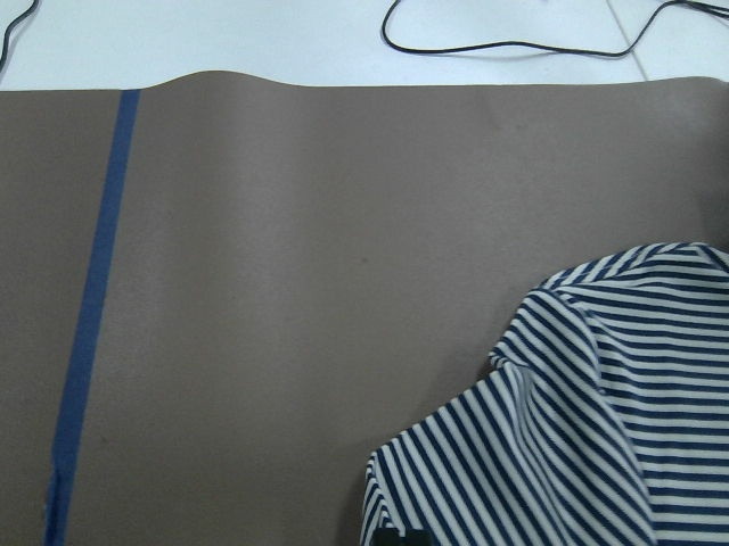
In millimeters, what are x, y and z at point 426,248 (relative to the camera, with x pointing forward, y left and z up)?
(258, -30, 13)

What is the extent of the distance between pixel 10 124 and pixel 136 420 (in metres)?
0.180

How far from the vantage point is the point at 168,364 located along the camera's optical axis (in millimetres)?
221

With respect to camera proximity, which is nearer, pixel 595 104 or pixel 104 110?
pixel 104 110

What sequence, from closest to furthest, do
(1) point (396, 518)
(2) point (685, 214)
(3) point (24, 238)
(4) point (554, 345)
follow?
(1) point (396, 518)
(4) point (554, 345)
(3) point (24, 238)
(2) point (685, 214)

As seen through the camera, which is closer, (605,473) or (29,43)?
(605,473)

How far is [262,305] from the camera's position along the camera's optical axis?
0.237m

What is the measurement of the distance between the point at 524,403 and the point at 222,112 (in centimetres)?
21.4

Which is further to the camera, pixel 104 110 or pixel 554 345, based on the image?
pixel 104 110

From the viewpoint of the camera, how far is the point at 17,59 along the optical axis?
447 millimetres

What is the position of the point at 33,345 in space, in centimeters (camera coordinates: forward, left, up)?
(22.1, 13.8, -2.9)

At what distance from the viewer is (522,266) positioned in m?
0.257

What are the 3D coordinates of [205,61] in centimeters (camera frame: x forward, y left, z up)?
(46.3, 13.9, 18.8)

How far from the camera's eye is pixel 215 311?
23.4 centimetres

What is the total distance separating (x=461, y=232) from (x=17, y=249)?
20.9 centimetres

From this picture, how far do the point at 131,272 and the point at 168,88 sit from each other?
0.382ft

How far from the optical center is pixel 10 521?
0.189 m

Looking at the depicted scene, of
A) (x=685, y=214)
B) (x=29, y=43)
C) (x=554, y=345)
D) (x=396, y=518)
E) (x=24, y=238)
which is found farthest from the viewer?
(x=29, y=43)

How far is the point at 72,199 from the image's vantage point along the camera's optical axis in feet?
0.843

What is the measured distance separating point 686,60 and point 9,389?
604 millimetres

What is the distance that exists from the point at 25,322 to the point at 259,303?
9.8 centimetres

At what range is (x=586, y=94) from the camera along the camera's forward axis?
0.318m

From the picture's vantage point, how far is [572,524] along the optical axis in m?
0.196
